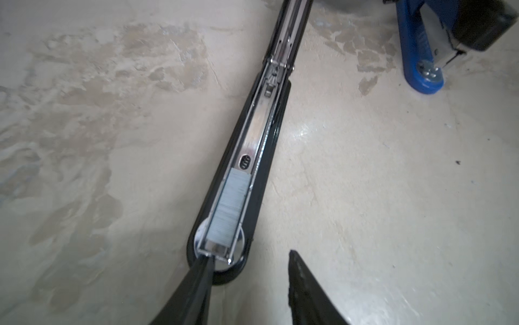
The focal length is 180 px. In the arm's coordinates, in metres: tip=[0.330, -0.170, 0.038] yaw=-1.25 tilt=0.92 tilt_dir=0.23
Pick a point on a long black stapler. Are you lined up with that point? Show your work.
Long black stapler: pixel (254, 134)
Where the gripper would land if it went straight down: (245, 260)
Offset right in the picture ≈ 0.005 m
Offset up in the picture ≈ 0.071 m
Picture right, in the arm's axes = (cos(yaw), sin(yaw)) = (cos(-1.25), sin(-1.25)) = (0.315, -0.949)
Picture up, in the arm's axes = (-sin(yaw), cos(yaw)) = (0.949, 0.315)
Move = offset right * picture right + offset up * picture up = 0.005 * (0.315, -0.949) + 0.071 * (0.949, 0.315) = (0.069, 0.018) m
Target = tip + move = (0.330, -0.170) + (0.069, 0.018) = (0.399, -0.152) m
Length of the move = sqrt(0.069^2 + 0.018^2) = 0.071 m
Lined up (within 0.02 m)? 0.071 >= 0.02, so no
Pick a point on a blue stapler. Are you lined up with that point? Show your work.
Blue stapler: pixel (418, 56)
Where the gripper would land if it went straight down: (245, 260)
Offset right in the picture ≈ 0.187 m
Offset up in the picture ≈ 0.179 m
Picture right, in the arm's axes = (cos(yaw), sin(yaw)) = (cos(-1.25), sin(-1.25)) = (0.315, -0.949)
Picture up, in the arm's axes = (-sin(yaw), cos(yaw)) = (0.949, 0.315)
Move = offset right * picture right + offset up * picture up = 0.187 * (0.315, -0.949) + 0.179 * (0.949, 0.315) = (0.229, -0.121) m
Target = tip + move = (0.330, -0.170) + (0.229, -0.121) = (0.559, -0.291) m
Length of the move = sqrt(0.229^2 + (-0.121)^2) = 0.259 m
Lined up (within 0.02 m)? 0.259 >= 0.02, so no
